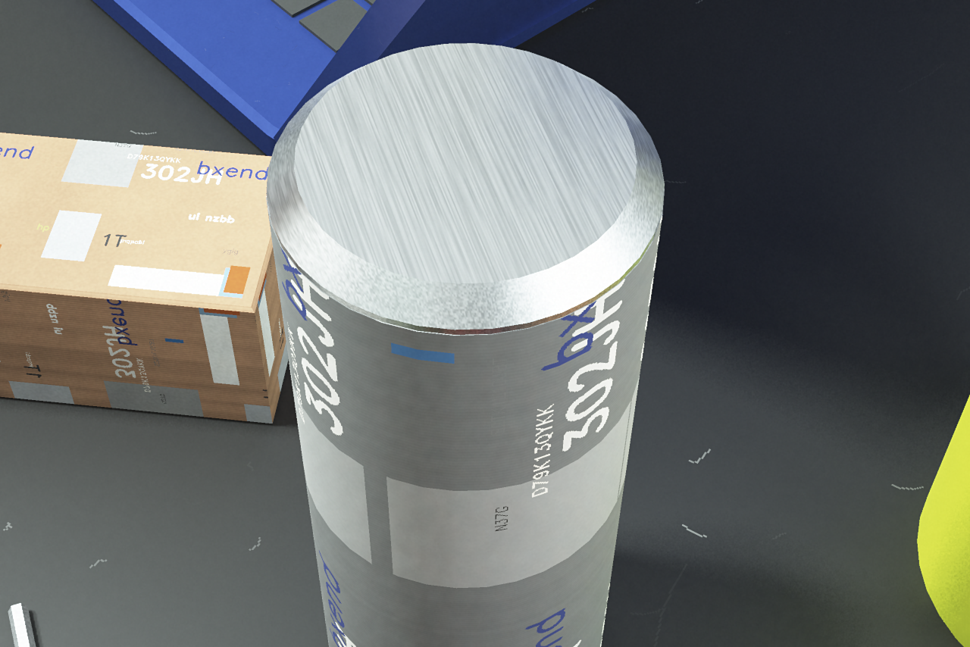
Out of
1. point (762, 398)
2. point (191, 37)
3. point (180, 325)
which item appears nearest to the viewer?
point (180, 325)

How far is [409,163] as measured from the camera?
20.3cm

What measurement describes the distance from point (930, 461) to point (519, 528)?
0.467ft

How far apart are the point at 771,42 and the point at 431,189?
0.813ft

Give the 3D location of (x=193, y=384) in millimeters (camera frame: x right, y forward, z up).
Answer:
(-62, 332, -13)

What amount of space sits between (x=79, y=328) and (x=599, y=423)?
0.144m

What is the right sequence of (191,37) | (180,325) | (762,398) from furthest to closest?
(191,37) → (762,398) → (180,325)

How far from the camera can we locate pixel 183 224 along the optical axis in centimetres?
32.5

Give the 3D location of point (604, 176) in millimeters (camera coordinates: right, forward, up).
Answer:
(16, 201, 19)

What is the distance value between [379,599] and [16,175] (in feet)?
0.466

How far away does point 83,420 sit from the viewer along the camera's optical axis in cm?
34.1

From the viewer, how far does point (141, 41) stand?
41.7 cm

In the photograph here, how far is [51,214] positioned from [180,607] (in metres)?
0.087

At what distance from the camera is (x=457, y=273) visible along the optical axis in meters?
0.191

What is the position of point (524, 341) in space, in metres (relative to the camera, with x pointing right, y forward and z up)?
(0.005, 0.193, -0.002)

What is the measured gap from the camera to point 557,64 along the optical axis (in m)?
0.215

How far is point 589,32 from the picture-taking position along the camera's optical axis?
1.399ft

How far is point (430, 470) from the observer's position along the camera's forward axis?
21.4cm

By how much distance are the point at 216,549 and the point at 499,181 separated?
148mm

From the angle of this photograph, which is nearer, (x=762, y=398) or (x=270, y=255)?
(x=270, y=255)

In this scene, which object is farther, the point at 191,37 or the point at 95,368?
the point at 191,37

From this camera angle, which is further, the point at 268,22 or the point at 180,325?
the point at 268,22

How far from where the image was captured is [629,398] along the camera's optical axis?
0.742ft
